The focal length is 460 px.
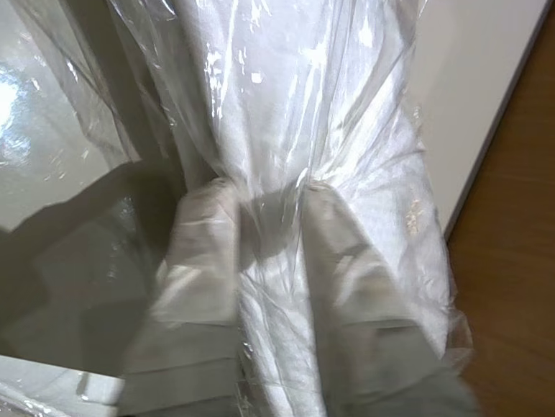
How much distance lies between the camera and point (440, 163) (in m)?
0.252

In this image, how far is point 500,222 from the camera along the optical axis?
10.05 inches

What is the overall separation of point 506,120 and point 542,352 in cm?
13.2

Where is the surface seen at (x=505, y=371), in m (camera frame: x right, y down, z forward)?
(0.104, 0.075, 0.221)

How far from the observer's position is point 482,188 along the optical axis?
27.0 cm

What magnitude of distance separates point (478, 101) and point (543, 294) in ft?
0.347

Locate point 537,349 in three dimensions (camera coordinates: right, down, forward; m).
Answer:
(0.116, 0.063, 0.217)

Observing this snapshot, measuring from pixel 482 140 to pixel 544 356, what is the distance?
0.392ft

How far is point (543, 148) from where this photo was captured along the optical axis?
0.850 feet

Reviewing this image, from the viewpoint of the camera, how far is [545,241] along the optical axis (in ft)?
0.777

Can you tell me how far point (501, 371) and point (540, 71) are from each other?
0.170 meters

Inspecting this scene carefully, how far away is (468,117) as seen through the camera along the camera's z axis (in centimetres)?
26.0

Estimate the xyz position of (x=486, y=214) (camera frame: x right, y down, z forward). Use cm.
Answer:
(11.1, 0.3, 26.1)

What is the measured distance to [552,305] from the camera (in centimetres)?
22.2

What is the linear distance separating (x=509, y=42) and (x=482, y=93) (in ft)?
0.117

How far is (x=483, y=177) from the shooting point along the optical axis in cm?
27.3

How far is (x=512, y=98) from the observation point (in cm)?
28.5
